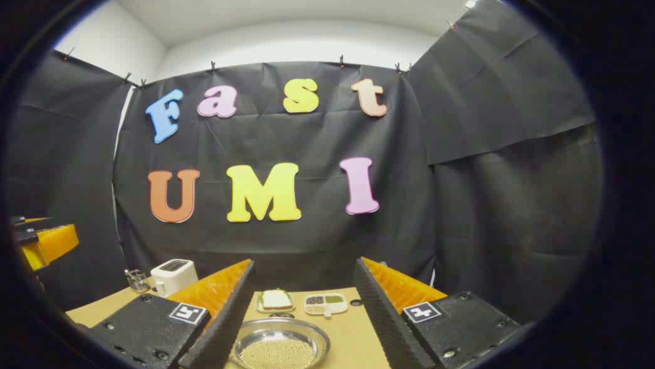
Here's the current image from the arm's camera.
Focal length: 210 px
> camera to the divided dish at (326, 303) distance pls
The divided dish at (326, 303) sits about 63.9 centimeters away.
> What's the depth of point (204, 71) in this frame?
I'd say 96.7 centimeters.
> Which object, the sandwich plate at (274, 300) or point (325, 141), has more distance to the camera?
Point (325, 141) is further.
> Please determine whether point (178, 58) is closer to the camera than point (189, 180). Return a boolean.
False
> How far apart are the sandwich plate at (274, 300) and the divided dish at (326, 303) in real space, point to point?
Close to 19.6 centimeters.
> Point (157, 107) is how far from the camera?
Around 80.0 centimeters.
